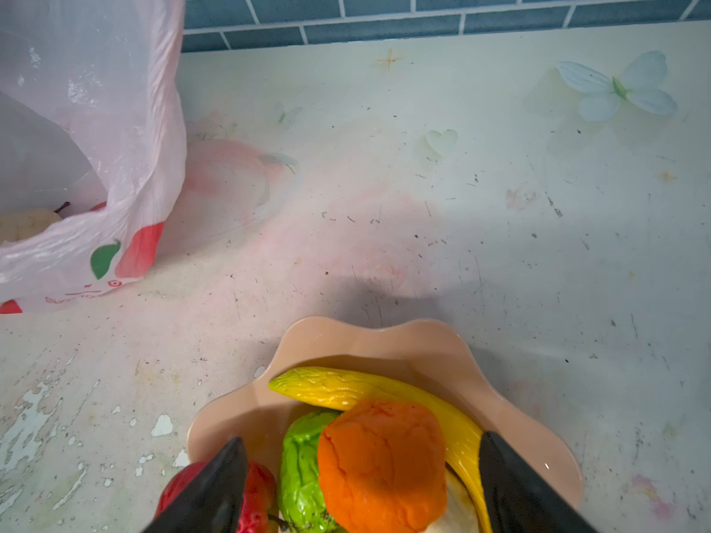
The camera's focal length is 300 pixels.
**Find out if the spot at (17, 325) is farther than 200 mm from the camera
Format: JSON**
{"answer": true}

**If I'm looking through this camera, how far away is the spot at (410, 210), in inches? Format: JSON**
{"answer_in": 12.2}

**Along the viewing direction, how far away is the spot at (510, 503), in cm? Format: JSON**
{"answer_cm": 7.2}

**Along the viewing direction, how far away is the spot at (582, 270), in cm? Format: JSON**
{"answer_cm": 26.4}

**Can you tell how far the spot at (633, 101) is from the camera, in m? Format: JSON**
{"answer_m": 0.315}

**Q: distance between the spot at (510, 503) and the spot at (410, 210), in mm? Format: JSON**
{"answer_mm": 263}

